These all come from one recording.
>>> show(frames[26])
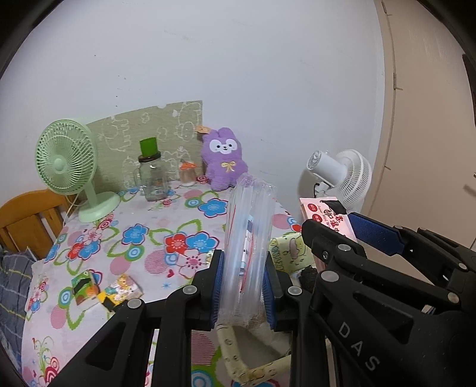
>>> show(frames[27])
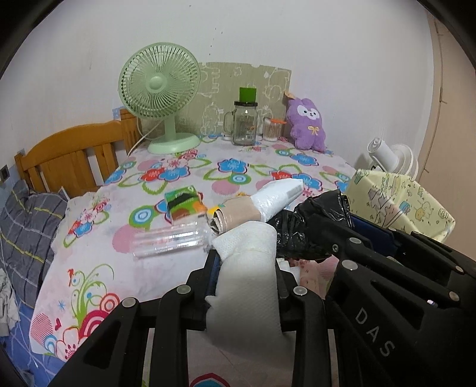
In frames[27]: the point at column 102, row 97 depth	17.8 inches
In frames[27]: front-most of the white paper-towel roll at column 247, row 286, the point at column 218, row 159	the white paper-towel roll at column 247, row 286
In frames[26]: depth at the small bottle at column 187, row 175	22.5 inches
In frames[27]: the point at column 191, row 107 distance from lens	22.4 inches
